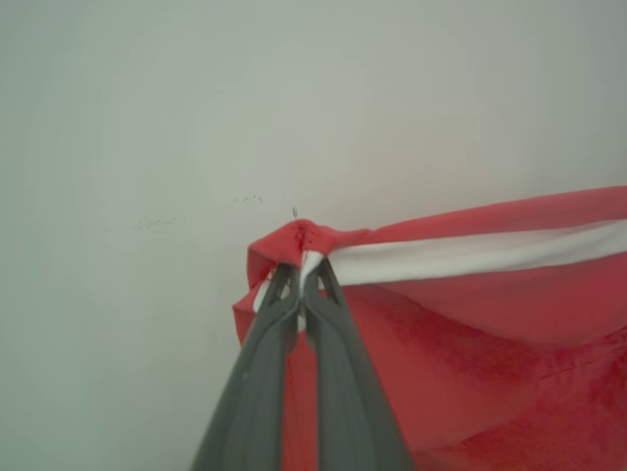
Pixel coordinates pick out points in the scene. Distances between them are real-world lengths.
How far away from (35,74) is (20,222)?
147 mm

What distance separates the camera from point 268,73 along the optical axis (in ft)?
1.048

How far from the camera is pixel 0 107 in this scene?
245 mm

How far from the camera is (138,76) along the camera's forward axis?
0.278 meters

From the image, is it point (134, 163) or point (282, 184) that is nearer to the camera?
point (134, 163)

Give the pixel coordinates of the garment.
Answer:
(499,326)

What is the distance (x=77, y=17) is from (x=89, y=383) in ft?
1.062

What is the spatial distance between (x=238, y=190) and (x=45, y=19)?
8.72 inches

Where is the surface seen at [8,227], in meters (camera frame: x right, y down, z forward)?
(-0.209, -0.006, 0.197)

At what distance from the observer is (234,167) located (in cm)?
32.8

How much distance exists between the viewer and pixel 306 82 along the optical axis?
33.5cm

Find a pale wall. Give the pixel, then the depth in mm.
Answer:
(74, 163), 218 mm

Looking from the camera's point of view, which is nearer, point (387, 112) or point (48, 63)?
point (48, 63)

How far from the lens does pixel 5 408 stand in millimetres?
236

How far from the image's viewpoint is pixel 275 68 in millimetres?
321

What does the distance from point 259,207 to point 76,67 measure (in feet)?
0.678

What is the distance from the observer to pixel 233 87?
31.0 cm

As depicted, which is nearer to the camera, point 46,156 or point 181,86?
point 46,156

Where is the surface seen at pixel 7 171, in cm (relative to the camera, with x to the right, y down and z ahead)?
(-22.1, -4.7, 20.9)
